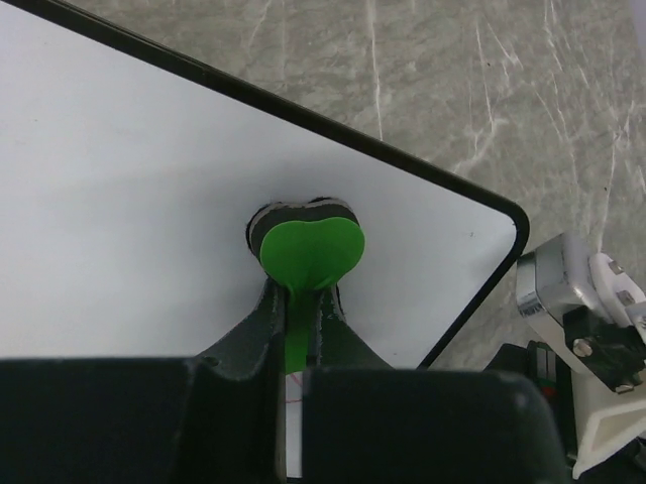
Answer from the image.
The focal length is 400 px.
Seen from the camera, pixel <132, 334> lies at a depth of 15.8 cm.
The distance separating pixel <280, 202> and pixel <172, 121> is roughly 4.5 cm.
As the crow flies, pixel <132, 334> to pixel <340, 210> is 10.0 cm.
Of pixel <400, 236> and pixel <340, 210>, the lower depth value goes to pixel <340, 210>.
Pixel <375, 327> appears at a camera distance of 18.0 cm.
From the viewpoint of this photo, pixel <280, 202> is 14.4 cm away.
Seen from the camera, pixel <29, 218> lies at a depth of 13.2 cm.
